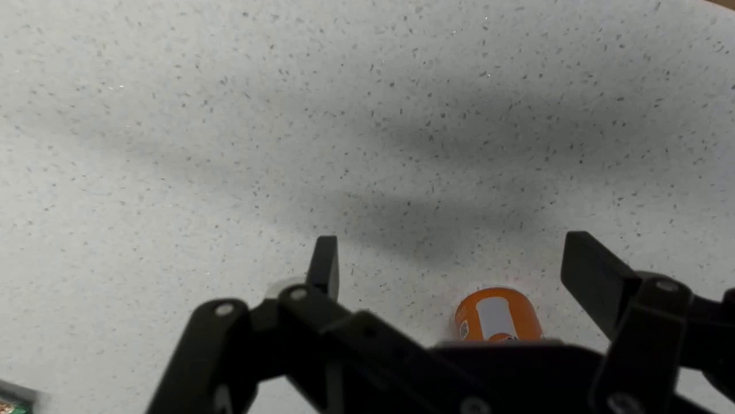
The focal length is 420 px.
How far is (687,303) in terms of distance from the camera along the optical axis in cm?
11.0

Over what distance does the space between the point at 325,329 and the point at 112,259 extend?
27.3 centimetres

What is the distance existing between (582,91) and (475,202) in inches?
3.27

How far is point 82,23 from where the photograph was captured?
0.745 ft

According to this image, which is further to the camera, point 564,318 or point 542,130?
point 564,318

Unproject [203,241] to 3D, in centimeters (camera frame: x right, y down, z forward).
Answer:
(-11.4, 2.3, 29.0)

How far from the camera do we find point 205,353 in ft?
0.305

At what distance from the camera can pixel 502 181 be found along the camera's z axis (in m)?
0.251

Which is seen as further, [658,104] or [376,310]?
[376,310]

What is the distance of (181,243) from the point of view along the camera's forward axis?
0.959 feet

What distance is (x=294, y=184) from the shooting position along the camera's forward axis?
26.3cm

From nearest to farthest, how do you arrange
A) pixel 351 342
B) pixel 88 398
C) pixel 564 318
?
pixel 351 342
pixel 564 318
pixel 88 398

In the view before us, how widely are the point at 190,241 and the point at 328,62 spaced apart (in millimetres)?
157

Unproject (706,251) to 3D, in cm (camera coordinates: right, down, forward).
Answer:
(21.0, 2.7, 26.3)

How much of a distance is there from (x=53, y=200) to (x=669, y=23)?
377mm

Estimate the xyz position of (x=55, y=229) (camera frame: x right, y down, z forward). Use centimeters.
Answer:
(-22.0, 1.5, 29.5)

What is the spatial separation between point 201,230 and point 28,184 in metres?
0.116

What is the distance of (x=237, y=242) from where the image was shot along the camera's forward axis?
11.34 inches

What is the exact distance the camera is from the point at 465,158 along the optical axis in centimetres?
24.6

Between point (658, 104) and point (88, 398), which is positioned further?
point (88, 398)

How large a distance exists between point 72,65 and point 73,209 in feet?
0.327

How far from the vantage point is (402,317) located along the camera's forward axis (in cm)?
30.9

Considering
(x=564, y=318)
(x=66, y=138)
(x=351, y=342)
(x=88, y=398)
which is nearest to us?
(x=351, y=342)
